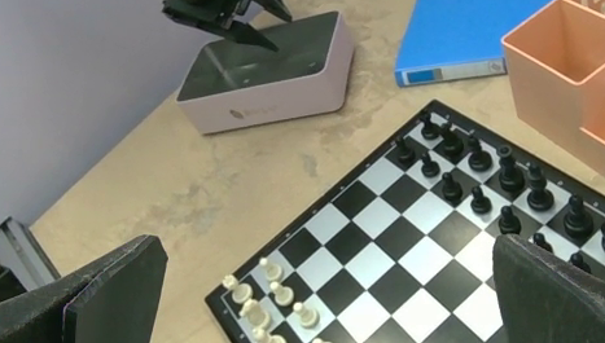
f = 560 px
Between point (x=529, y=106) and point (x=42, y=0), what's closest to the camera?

point (x=529, y=106)

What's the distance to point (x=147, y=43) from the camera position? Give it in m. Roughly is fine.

0.76

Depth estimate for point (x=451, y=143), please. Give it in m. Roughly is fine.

0.48

